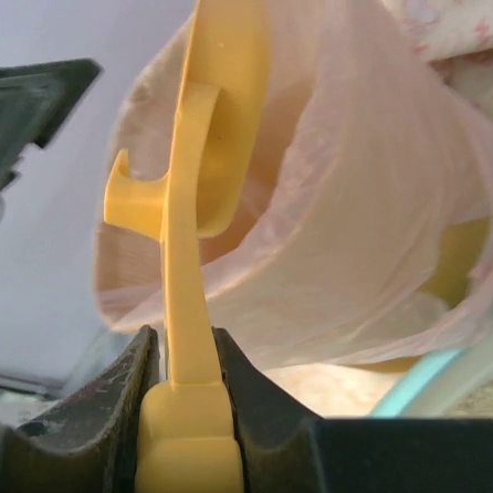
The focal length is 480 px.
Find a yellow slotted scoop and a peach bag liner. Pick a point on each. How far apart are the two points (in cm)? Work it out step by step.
Yellow slotted scoop: pixel (177, 209), depth ≈ 13.1 cm
Peach bag liner: pixel (386, 165), depth ≈ 21.3 cm
Gap in the image plane ≈ 9.5 cm
Depth gap = 21.3 - 13.1 = 8.2 cm
Distance = sqrt(gap in the image plane^2 + depth gap^2) = sqrt(9.5^2 + 8.2^2) = 12.5 cm
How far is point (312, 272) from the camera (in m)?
0.224
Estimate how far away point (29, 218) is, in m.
0.789
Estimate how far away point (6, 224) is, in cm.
78.4
